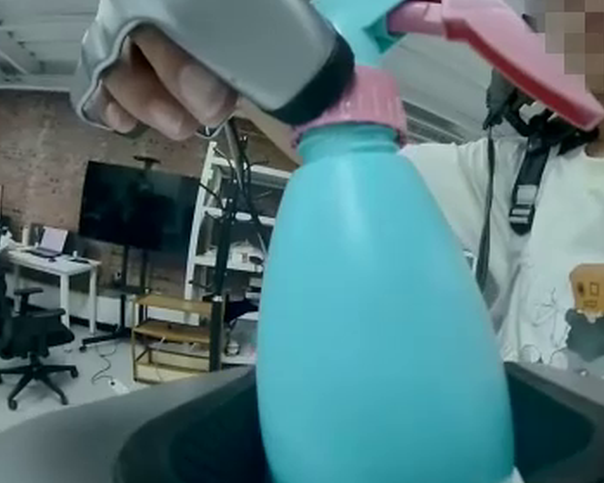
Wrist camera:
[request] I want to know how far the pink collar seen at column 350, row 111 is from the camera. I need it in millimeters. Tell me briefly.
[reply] Its depth is about 75 mm.
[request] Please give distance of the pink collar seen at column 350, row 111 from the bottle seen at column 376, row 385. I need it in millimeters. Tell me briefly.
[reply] I get 79 mm.
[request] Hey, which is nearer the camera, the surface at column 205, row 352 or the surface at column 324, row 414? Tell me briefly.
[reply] the surface at column 324, row 414
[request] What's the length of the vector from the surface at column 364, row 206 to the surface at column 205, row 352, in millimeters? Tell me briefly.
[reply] About 2952 mm apart.
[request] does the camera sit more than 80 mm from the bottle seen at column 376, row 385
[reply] no
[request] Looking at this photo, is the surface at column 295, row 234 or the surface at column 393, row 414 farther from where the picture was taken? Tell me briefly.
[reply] It's the surface at column 295, row 234.
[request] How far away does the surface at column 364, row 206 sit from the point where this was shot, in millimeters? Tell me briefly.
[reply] Around 73 mm.
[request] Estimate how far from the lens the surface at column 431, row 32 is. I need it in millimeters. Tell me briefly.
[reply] Close to 53 mm.
